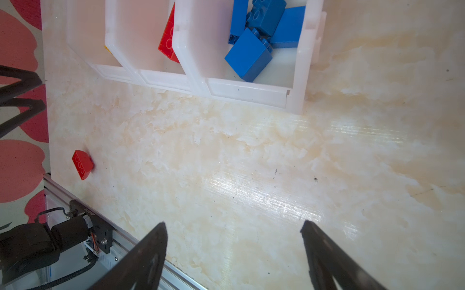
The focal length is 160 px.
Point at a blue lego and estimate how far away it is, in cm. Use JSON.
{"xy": [247, 57], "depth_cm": 17.4}
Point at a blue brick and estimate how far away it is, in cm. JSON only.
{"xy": [239, 10], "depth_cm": 17.5}
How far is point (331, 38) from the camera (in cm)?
17.0
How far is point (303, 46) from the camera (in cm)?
11.3
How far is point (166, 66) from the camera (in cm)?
26.8
